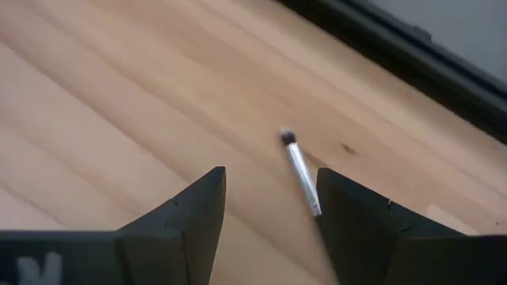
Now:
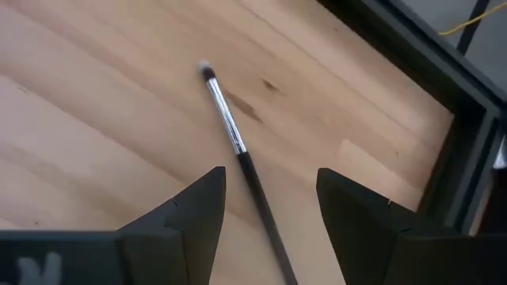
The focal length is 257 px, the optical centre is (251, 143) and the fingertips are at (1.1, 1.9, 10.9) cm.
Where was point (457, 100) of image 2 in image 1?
out of view
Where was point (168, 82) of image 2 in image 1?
[254, 146]
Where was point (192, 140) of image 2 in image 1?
[272, 200]
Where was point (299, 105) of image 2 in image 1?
[379, 168]
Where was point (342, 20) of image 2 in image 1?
[416, 87]
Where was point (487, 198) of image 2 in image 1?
out of view
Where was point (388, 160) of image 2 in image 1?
[485, 229]
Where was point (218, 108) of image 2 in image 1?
[297, 171]
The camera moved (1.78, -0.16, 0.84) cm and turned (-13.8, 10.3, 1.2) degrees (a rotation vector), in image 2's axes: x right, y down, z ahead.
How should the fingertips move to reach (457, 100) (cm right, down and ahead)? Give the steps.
Same point in image 1: out of view, so can't triangulate
Depth by eye ~ 17.0 cm
Right of the camera ~ 13.8 cm
Down from the camera ~ -2.9 cm
From the fingertips = (right, down, depth) - fingertips = (13.8, -2.9, 17.0) - (1.1, 1.9, 10.9) = (12.7, -4.8, 6.1) cm
Between the fingers? no
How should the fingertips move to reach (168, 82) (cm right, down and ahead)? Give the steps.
Same point in image 1: (254, 146)
Lens distortion: small
Corrected for the turn = (254, 146) rotated by (13.8, -10.3, -1.2) degrees = (206, 83)
Parallax in x = 206 - 168 = 38 px
Pixels from centre = 206 - 251 = -45 px
Depth = (focal length * move right - pixels from centre * move ahead) / parallax = (257 * 1.78 - (-45) * 0.84) / 38 = (457.46 - (-37.8)) / 38 = 495.26 / 38 = 13.0 cm
Right of the camera = (x - centre x) * depth / focal length = (168 - 251) * 13.0 / 257 = -4.2 cm
Down from the camera = (y - centre y) * depth / focal length = (82 - 143) * 13.0 / 257 = -3.1 cm
From the fingertips = (right, down, depth) - fingertips = (-4.2, -3.1, 13.0) - (1.1, 1.9, 10.9) = (-5.3, -5.0, 2.1) cm
Between the fingers? no
